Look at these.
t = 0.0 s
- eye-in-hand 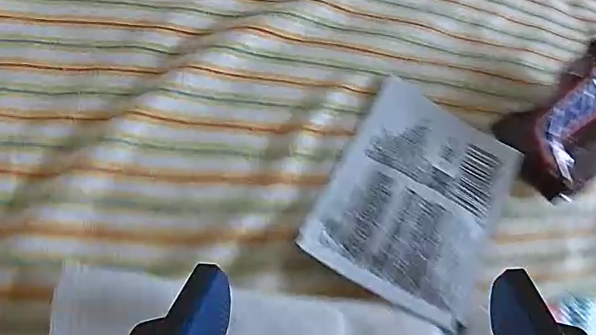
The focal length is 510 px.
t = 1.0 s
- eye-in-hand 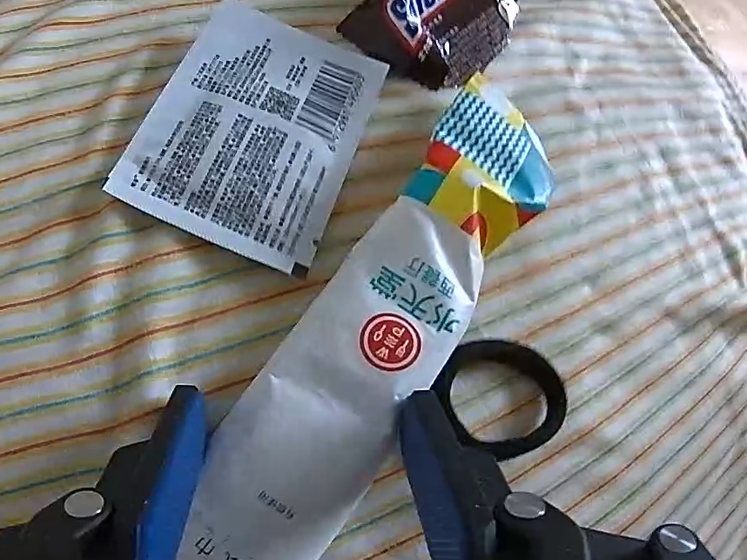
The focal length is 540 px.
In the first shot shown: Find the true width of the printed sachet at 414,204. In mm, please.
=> Close to 59 millimeters.
